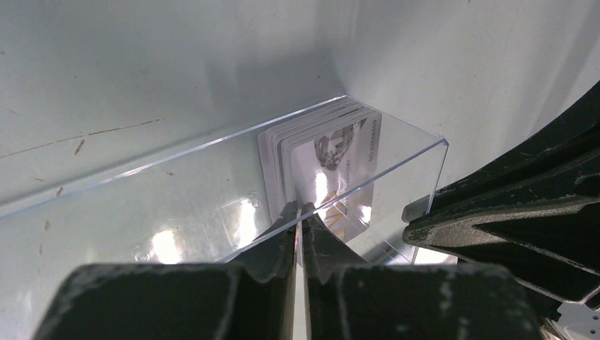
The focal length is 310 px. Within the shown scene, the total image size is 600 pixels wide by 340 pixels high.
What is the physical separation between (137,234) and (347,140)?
0.10 metres

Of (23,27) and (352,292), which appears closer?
(352,292)

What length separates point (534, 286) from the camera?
144 millimetres

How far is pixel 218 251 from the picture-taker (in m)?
0.17

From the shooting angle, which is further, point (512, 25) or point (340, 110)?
point (512, 25)

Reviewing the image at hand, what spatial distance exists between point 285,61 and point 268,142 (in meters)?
0.04

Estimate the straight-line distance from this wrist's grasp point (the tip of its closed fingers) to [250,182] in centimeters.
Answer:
3.0

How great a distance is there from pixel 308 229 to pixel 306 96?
73 millimetres

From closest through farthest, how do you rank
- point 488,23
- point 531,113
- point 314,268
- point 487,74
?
point 314,268, point 488,23, point 487,74, point 531,113

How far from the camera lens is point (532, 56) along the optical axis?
278mm

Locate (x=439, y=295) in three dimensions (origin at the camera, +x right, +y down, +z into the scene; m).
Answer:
(0.015, 0.013, 0.032)

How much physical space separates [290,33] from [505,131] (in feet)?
1.00

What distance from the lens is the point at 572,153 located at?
11.9 cm

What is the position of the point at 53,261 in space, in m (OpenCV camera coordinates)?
(-0.099, 0.036, 0.120)

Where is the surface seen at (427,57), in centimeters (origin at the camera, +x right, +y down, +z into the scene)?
(7.9, -7.2, 19.1)

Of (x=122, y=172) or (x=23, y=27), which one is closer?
(x=23, y=27)

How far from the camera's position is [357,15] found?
14.5 cm

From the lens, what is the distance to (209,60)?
116mm

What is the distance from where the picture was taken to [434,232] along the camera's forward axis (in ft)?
0.49

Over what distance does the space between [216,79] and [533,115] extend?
390 millimetres

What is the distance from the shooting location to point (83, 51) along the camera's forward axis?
0.306 ft

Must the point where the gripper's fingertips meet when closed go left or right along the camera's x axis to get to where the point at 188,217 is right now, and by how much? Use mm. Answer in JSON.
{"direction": "left", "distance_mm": 53}

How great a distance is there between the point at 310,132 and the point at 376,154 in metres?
0.04

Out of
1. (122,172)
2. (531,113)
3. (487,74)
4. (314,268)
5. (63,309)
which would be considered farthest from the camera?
(531,113)

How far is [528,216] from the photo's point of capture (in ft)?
0.42

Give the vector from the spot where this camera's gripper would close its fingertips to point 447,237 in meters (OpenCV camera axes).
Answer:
(0.074, 0.015, 0.002)

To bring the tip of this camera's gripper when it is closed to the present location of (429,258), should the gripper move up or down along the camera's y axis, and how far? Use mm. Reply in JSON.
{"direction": "down", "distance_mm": 89}
